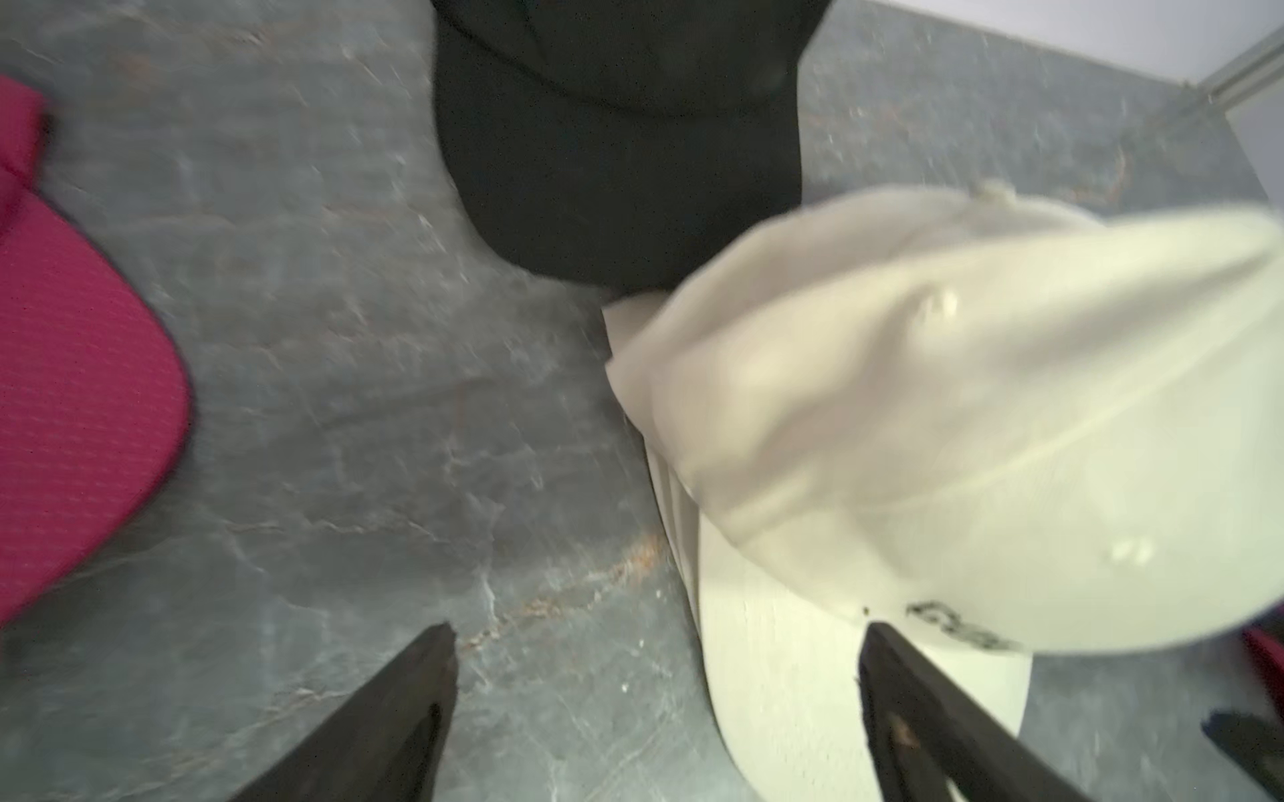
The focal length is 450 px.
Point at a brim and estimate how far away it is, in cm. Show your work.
Position in the image: (608, 196)
Endpoints: (438, 136), (800, 199)
Size in pixels = sqrt((800 - 438)^2 + (199 - 136)^2) = 367 px
Physical size ≈ 17.6 cm
Depth = focal length * physical size / size in pixels = 450 * 17.6 / 367 = 21.6 cm
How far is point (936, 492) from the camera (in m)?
0.107
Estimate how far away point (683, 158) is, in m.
0.211
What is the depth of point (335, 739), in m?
0.068
